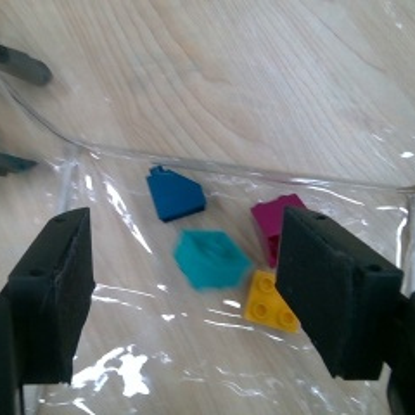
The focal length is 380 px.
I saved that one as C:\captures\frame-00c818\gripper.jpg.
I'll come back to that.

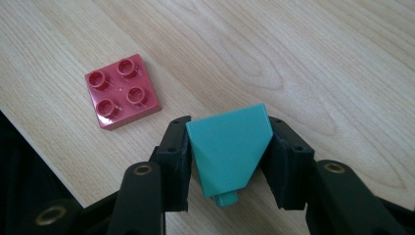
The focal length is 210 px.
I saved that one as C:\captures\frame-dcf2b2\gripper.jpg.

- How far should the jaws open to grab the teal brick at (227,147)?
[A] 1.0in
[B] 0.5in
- A
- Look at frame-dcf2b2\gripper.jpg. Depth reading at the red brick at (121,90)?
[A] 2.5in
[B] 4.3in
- B
